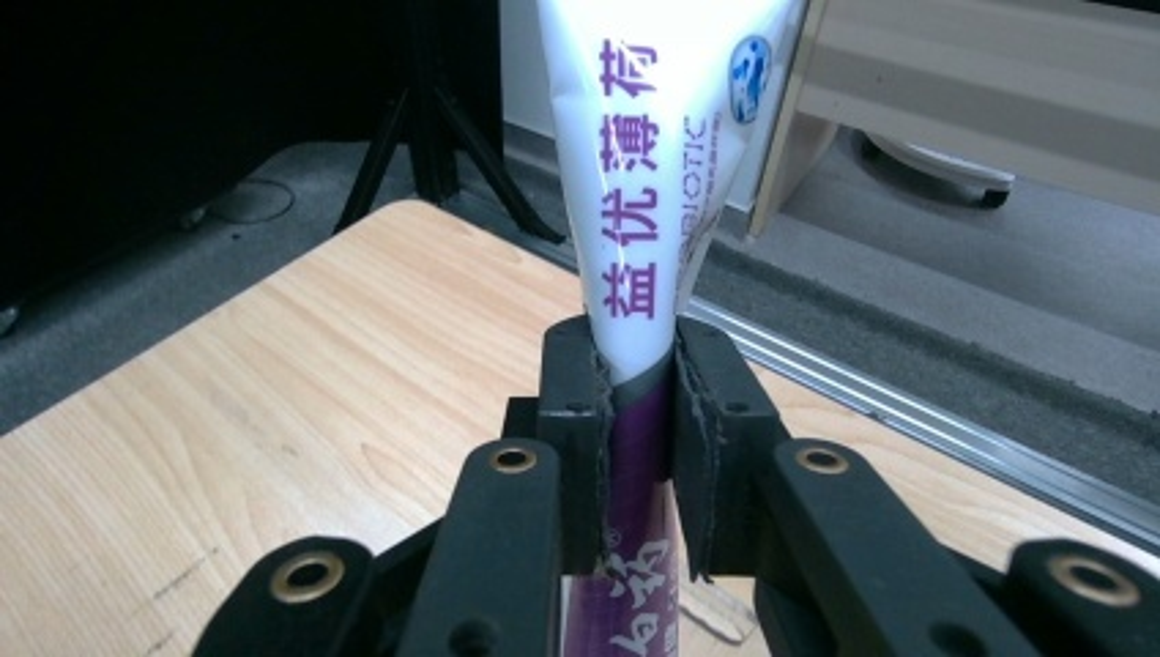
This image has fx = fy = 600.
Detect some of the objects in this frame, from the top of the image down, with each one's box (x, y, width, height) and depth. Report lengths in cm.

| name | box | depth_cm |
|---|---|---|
| black tripod stand | [334, 0, 230, 244] | 131.0 |
| beige desk | [750, 0, 410, 235] | 94.7 |
| beige desk | [0, 203, 1160, 454] | 34.4 |

